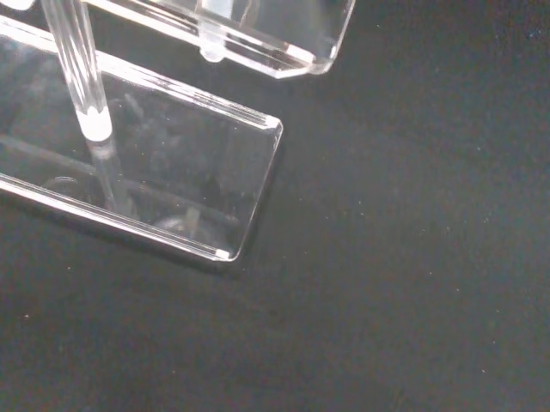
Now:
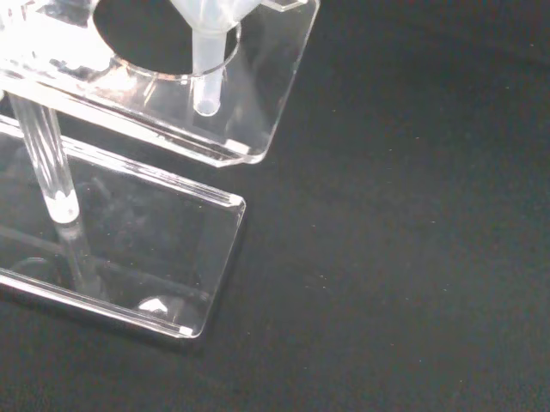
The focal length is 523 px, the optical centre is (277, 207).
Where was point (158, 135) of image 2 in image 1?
[211, 38]
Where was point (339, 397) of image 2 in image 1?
[374, 323]
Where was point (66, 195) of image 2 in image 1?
[99, 111]
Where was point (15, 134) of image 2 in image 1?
[42, 46]
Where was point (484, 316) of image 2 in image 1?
[526, 248]
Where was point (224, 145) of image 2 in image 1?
[286, 52]
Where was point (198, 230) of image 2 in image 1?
[233, 152]
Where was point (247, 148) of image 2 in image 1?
[312, 56]
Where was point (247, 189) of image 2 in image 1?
[283, 110]
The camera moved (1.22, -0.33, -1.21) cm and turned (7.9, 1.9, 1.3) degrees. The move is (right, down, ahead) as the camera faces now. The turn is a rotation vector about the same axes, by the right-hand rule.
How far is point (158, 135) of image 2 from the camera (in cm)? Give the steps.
In image 1: (211, 38)
Lens distortion: small
Corrected for the turn = (211, 38) rotated by (-7.9, -1.9, -1.3) degrees = (193, 116)
Parallax in x = 193 − 158 = 35 px
Pixels from centre = 193 − 277 = -84 px
Depth = (focal length × move right − pixels from centre × move ahead) ÷ parallax = (523 × 1.22 − (-84) × (-1.21)) ÷ 35 = (638.06 − 101.64) ÷ 35 = 536.42 ÷ 35 = 15.3 cm
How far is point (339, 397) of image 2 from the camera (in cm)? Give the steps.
In image 1: (374, 323)
Lens distortion: small
Corrected for the turn = (374, 323) rotated by (-7.9, -1.9, -1.3) degrees = (363, 398)
Parallax in x = 363 − 339 = 24 px
Pixels from centre = 363 − 277 = 86 px
Depth = (focal length × move right − pixels from centre × move ahead) ÷ parallax = (523 × 1.22 − 86 × (-1.21)) ÷ 24 = (638.06 − (-104.06)) ÷ 24 = 742.12 ÷ 24 = 30.9 cm
